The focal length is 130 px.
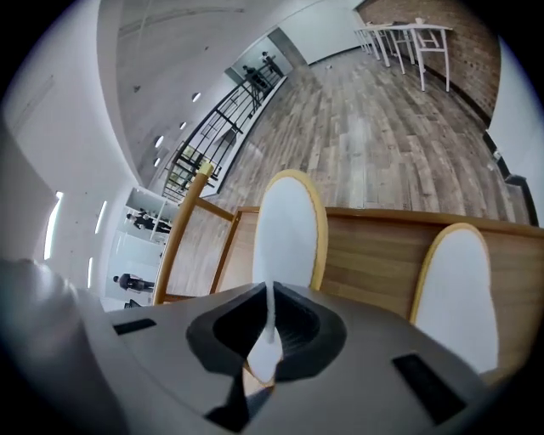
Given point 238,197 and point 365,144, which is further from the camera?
point 238,197

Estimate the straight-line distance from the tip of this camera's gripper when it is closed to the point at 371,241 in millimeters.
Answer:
136

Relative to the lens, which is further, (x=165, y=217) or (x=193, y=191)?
(x=165, y=217)

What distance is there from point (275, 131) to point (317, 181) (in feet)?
4.929

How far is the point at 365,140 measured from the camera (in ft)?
2.762

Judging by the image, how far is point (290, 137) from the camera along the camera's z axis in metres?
1.554

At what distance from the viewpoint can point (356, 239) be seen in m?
0.146

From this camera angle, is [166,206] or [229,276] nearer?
[229,276]

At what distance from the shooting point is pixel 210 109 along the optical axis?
4.098 meters

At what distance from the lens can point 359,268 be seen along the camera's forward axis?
13.2 centimetres

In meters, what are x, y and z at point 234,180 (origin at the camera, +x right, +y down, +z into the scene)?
(-0.624, -0.698, 2.106)

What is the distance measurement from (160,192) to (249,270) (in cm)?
658.1

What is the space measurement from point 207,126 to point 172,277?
3900mm

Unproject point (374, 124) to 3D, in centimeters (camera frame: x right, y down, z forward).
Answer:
(95.3, -89.1, 82.3)

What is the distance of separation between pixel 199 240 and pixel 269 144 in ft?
6.884

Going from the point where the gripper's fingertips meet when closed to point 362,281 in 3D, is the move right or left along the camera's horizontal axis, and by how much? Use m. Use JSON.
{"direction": "right", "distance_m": 0.115}

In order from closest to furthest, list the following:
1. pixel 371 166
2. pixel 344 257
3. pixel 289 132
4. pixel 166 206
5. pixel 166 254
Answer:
pixel 344 257 < pixel 166 254 < pixel 371 166 < pixel 289 132 < pixel 166 206

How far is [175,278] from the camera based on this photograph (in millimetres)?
2459

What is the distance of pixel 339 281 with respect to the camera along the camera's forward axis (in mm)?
141

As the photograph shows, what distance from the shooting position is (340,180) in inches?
35.13

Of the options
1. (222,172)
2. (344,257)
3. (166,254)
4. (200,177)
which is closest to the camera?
(344,257)

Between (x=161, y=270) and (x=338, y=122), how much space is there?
176.4 cm

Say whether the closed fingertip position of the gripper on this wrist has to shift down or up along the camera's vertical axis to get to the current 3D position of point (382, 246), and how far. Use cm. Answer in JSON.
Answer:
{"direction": "up", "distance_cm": 2.3}

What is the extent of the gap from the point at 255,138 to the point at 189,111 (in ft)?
13.997

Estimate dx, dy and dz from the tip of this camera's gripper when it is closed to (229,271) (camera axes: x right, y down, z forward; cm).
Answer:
(-8.8, 6.2, 17.0)

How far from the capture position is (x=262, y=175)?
1593mm

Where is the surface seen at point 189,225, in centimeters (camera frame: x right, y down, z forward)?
(-204.4, 10.9, 296.1)
